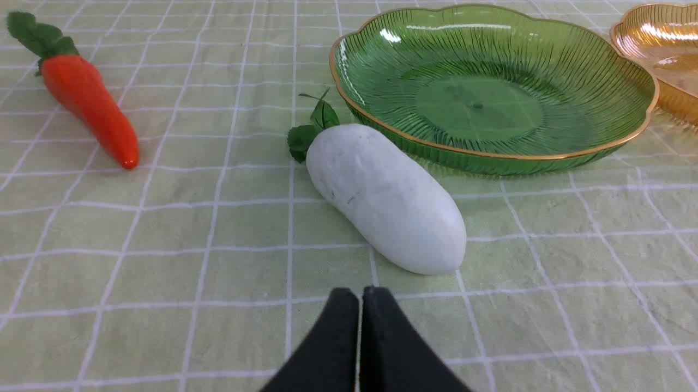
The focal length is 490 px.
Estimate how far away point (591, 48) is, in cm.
42.7
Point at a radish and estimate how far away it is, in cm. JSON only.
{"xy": [385, 195], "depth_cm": 26.0}
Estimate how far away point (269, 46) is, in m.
0.492
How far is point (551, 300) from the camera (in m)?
0.266
